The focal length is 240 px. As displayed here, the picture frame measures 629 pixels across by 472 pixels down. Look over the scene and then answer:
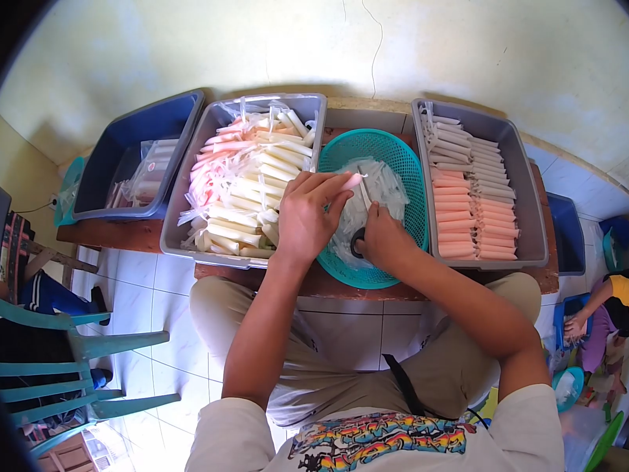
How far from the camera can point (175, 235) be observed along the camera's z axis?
0.442 meters

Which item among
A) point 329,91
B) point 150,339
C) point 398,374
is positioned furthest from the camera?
point 150,339

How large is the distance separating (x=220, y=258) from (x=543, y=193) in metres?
0.894

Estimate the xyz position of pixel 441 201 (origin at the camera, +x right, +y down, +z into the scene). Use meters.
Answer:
(0.274, -0.077, 0.468)

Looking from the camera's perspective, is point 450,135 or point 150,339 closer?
point 450,135

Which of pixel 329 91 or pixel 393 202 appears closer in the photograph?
pixel 393 202

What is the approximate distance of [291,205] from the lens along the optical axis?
1.026 feet

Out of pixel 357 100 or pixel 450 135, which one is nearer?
pixel 450 135

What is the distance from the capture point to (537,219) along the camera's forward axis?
36.9 cm

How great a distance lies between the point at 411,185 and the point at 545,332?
1.009m

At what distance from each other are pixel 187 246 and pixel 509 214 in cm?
74.3

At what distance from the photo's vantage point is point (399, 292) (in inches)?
18.43

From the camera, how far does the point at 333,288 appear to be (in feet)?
1.646

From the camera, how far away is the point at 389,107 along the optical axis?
547 mm

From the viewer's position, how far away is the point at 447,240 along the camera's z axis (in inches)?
15.97

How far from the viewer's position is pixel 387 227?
38.0 centimetres

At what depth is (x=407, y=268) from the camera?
1.116 feet

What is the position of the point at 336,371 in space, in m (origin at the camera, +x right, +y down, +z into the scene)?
(0.040, 0.280, 0.441)

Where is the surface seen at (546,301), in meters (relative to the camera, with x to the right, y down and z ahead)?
(1.056, 0.291, 0.685)

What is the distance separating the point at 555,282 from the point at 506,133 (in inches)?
18.02

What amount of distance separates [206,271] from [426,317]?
2.164ft

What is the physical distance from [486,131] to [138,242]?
1.034 metres

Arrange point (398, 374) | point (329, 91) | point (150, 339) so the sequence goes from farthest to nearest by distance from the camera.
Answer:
1. point (150, 339)
2. point (329, 91)
3. point (398, 374)
